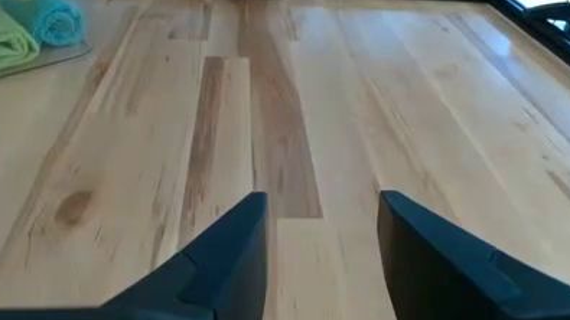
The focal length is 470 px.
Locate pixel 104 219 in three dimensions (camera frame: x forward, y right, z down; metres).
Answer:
(0.280, -0.107, 0.035)

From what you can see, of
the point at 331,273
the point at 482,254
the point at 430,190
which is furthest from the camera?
the point at 430,190

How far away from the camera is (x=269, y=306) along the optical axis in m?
0.241

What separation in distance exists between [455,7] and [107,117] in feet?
1.699

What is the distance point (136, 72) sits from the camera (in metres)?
0.431

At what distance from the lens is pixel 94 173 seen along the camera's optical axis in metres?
0.312

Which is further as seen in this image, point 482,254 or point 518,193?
point 518,193

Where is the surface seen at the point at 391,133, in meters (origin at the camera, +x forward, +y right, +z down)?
(0.381, 0.087, -0.022)

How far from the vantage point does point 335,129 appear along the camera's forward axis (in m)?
0.379

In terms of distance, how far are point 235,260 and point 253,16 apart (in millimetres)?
539

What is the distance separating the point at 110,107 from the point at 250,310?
0.335 m

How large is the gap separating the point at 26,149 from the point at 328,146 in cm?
21.7

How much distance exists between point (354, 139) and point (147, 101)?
0.175 m

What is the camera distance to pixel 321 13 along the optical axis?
1.961ft

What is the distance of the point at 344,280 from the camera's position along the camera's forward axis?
25.7 centimetres

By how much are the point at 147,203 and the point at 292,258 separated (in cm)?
9.7

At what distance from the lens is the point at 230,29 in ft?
1.752

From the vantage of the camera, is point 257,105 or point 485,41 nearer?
point 257,105

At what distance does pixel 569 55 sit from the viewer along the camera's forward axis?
0.529 metres

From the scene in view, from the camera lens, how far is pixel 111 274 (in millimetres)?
249

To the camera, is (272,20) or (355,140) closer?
(355,140)

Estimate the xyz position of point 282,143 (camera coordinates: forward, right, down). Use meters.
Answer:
(0.358, -0.002, -0.013)

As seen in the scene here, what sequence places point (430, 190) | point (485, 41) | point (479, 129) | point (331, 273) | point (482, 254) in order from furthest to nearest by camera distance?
point (485, 41), point (479, 129), point (430, 190), point (331, 273), point (482, 254)
